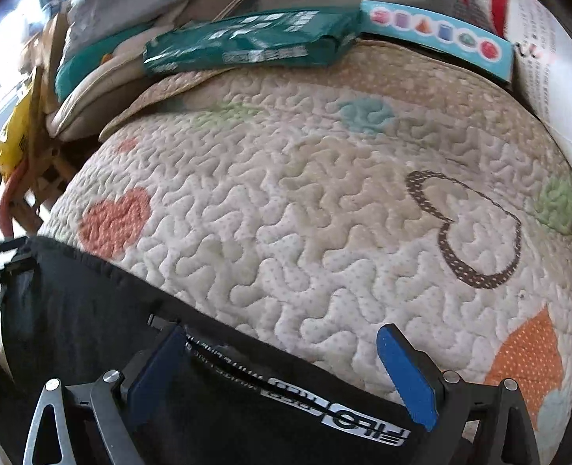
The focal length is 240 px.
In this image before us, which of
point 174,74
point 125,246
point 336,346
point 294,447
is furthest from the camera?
point 174,74

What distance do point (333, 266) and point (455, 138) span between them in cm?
19.0

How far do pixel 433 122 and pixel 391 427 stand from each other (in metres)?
0.253

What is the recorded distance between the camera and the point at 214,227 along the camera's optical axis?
0.540 feet

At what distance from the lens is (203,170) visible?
19.8 centimetres

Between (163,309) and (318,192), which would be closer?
(163,309)

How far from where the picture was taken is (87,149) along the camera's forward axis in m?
0.782

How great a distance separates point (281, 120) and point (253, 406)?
0.798 feet

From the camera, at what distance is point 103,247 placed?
165 millimetres

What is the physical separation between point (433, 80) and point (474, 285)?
0.686 ft

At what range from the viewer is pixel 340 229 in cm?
15.3

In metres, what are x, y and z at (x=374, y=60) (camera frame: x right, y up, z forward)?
(0.095, 0.189, 0.202)

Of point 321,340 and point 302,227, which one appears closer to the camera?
point 321,340

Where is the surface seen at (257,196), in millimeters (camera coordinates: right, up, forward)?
(-20, 26, 175)

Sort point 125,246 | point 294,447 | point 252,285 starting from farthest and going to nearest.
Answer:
point 125,246, point 252,285, point 294,447

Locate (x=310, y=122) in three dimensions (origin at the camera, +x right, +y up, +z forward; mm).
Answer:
(24, 111, 226)

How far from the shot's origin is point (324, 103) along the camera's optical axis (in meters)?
0.232

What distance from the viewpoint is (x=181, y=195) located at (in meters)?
0.185

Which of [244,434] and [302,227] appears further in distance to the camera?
[302,227]

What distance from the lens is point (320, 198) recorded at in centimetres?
16.8

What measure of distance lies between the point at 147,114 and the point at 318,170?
297 millimetres

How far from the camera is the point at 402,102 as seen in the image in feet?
0.662
